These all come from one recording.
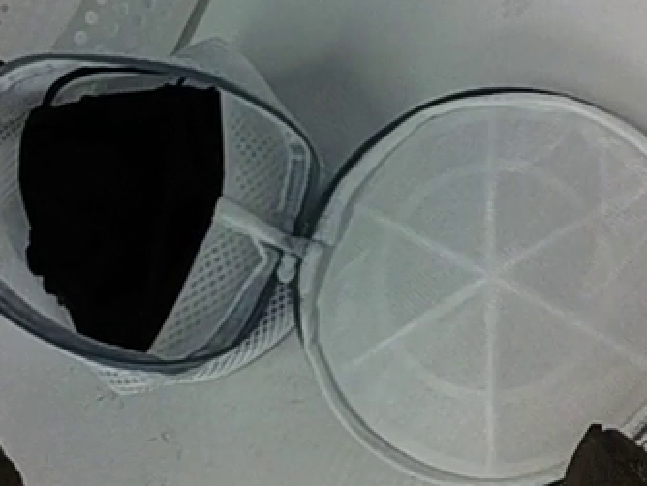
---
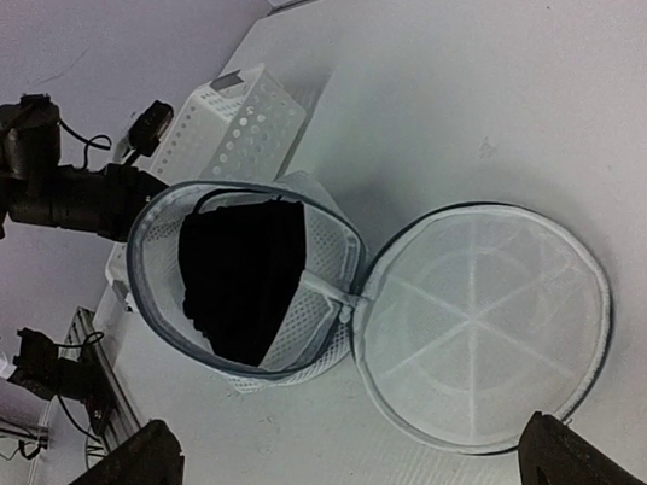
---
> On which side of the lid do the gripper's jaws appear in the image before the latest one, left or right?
left
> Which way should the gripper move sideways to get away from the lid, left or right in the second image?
left
